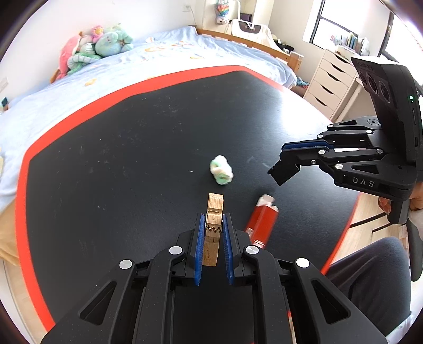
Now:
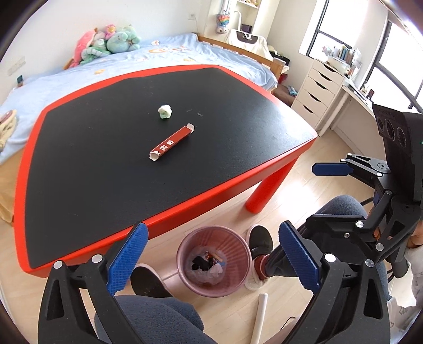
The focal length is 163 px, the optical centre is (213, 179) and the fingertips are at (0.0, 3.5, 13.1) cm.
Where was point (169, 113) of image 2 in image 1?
[230, 175]
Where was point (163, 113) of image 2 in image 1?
[222, 177]
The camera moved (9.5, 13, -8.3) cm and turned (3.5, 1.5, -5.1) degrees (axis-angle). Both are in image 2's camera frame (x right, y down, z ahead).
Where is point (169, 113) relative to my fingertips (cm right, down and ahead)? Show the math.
Match in image 1: (230, 175)
Lens distortion: too large to triangulate
Depth by eye ~ 28.4 cm
Right of the camera ~ -8.3 cm
Down from the camera ~ -12.6 cm
From the fingertips = (right, down, depth) - fingertips = (-8.3, -12.6, 28.4) - (0.0, 3.5, 13.1) = (-8.3, -16.1, 15.3) cm
Between the fingers? no
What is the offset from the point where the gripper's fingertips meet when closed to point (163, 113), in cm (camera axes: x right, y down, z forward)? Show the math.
Match in image 1: (222, 177)
Lens distortion: too large to triangulate
Depth by eye ~ 27.8 cm
Right of the camera ~ -9.4 cm
Down from the camera ~ -12.4 cm
From the fingertips = (right, down, depth) - fingertips = (-9.4, -12.4, 27.8) - (0.0, 3.5, 13.1) = (-9.4, -15.9, 14.7) cm
Between the fingers? no
